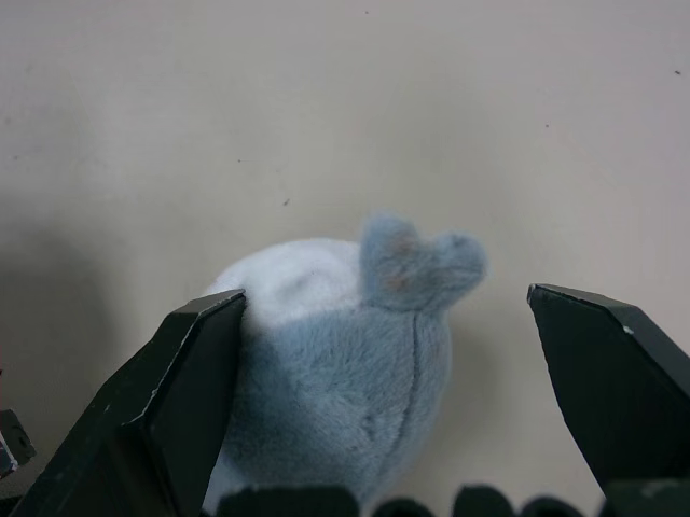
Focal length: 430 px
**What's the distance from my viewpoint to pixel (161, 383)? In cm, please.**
around 6 centimetres

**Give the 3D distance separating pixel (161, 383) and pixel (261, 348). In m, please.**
around 0.03 metres

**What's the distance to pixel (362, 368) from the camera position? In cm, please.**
around 9 centimetres

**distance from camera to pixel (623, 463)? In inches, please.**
around 3 inches

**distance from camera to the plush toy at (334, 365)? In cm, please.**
around 9 centimetres

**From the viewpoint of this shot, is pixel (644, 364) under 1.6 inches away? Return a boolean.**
false

